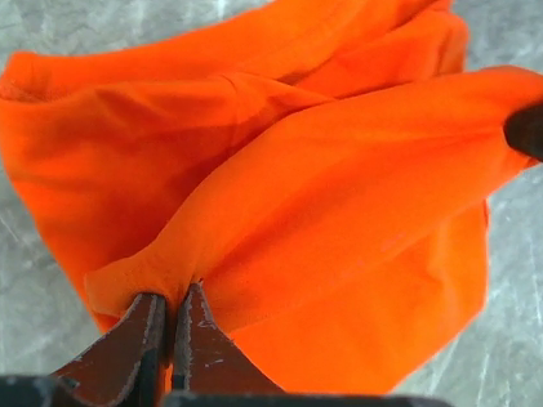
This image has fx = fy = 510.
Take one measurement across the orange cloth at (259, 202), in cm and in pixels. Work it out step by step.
Real span ≈ 18.5 cm
Endpoints: (65, 270), (506, 116)
Apparent span = √((506 − 65)² + (270 − 116)²) = 467 px
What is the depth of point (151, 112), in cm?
19.3
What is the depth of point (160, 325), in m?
0.109
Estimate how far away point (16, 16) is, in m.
0.184
